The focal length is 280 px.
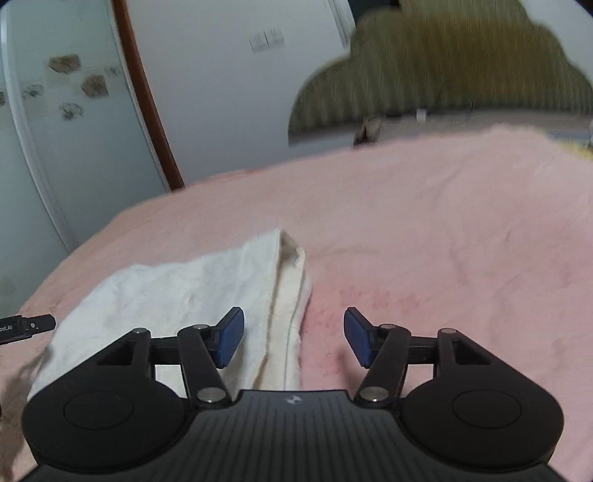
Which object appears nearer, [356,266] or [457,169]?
[356,266]

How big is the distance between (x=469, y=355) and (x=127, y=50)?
1918 mm

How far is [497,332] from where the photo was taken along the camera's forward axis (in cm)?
14.6

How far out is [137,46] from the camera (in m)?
1.110

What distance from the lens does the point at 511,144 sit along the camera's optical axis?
0.380m

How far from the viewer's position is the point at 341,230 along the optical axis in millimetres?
304

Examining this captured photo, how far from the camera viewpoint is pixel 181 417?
0.047m

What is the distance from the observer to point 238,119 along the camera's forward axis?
1335 mm

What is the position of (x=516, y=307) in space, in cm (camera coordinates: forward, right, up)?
(15.3, 16.1, -4.1)

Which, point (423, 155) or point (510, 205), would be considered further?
point (423, 155)

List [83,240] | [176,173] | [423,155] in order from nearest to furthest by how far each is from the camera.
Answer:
[423,155]
[83,240]
[176,173]

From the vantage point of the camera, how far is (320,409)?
0.174 ft

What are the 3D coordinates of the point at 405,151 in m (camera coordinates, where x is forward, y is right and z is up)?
(0.458, 0.199, 0.185)

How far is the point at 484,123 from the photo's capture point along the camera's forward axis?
861 millimetres

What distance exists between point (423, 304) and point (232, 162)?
1475 millimetres

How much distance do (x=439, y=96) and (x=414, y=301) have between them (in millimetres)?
1287

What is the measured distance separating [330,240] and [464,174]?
231mm

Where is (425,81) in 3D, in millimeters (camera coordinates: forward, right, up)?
(1015, 602, 801)

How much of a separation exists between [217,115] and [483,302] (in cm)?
152.9

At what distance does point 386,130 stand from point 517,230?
2.814 ft

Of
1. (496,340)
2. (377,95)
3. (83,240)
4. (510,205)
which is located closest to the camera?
(496,340)

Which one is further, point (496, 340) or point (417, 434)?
point (496, 340)

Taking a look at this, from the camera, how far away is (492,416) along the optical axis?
4.1 cm
